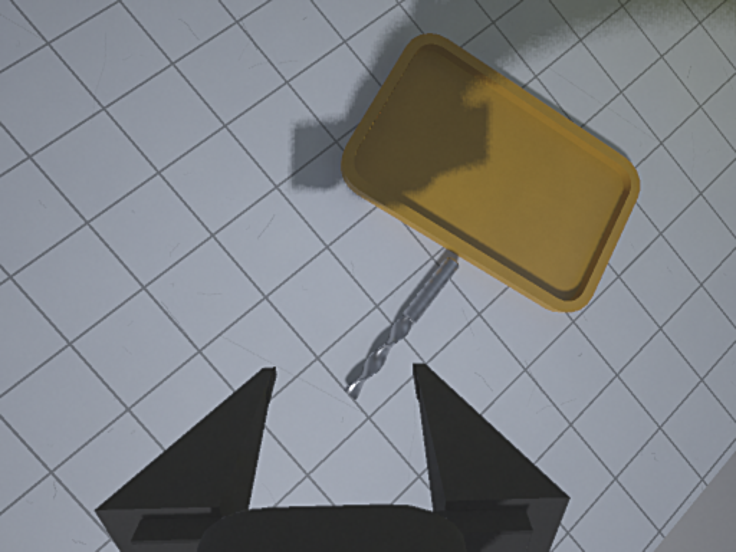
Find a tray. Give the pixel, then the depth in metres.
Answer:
(492,174), 0.278 metres

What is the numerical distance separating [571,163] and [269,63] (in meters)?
0.221

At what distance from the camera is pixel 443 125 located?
27.5cm

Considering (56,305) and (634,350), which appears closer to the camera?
(56,305)

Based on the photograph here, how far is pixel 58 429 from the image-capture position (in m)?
0.225

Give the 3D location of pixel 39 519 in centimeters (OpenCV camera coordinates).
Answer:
(-18.0, 13.4, 21.9)

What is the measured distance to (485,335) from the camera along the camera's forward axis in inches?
10.65

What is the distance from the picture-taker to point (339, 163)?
0.264 metres

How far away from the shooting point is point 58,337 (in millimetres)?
228

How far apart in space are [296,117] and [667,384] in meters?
0.323

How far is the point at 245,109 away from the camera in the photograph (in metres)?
0.256

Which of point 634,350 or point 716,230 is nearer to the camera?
point 634,350

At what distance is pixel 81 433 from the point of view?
0.742 ft

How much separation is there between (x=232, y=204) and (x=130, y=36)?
0.122m

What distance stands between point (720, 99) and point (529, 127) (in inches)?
6.82

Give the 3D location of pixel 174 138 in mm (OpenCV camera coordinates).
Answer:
(-120, -85, 248)

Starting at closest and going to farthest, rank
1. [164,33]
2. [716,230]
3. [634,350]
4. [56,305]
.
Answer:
[56,305], [164,33], [634,350], [716,230]

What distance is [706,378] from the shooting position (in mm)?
296
